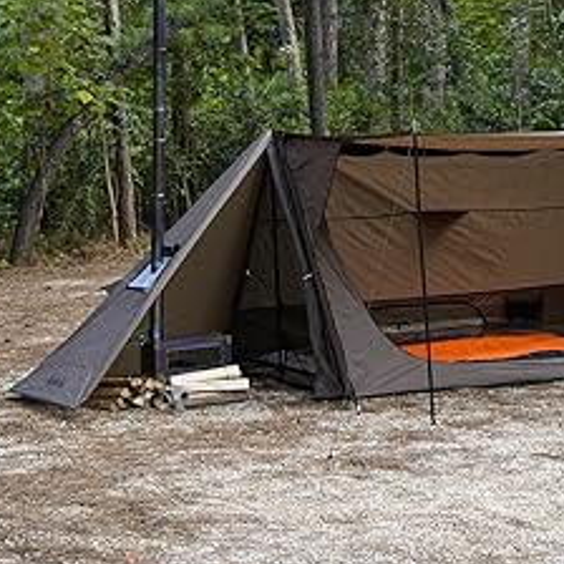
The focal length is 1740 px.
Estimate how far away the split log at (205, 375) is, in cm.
740.6
